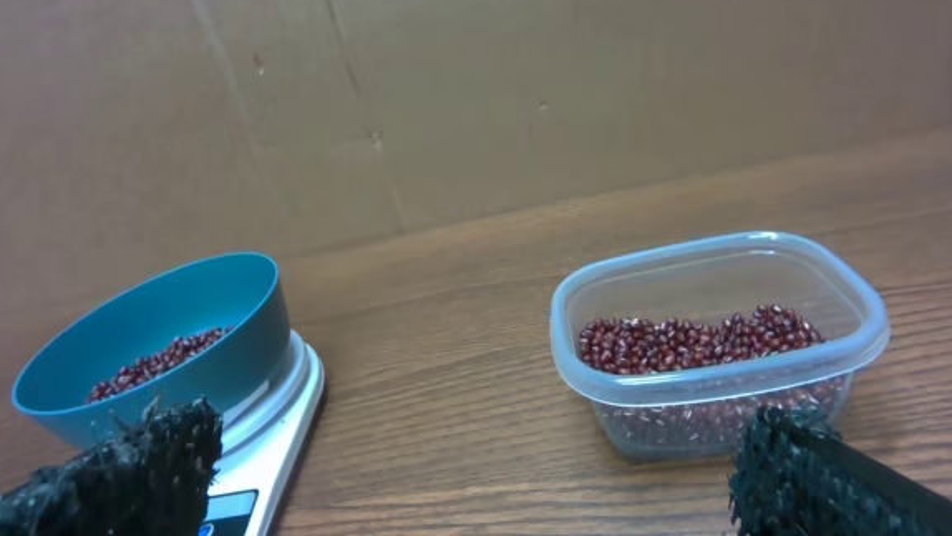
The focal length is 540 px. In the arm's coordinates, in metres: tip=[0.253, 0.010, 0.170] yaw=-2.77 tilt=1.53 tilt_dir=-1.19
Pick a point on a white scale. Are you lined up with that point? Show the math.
White scale: pixel (269, 420)
Spot straight below the gripper: below the image
Gap right in the image ≈ -0.184 m
Gap up in the image ≈ 0.191 m
Image right, in the arm's axes = (cos(yaw), sin(yaw)) = (cos(-2.77), sin(-2.77)) = (-0.932, -0.363)
Image up, in the arm's axes = (-sin(yaw), cos(yaw)) = (0.363, -0.932)
Move = gap right × image right + gap up × image up = -0.184 × (-0.932, -0.363) + 0.191 × (0.363, -0.932) = (0.241, -0.111) m
Target = tip + move = (0.253, 0.010) + (0.241, -0.111) = (0.494, -0.101) m
Length of the move = √(0.241² + (-0.111)²) = 0.265 m
Lined up (within 0.02 m)? 0.265 ≥ 0.02, so no
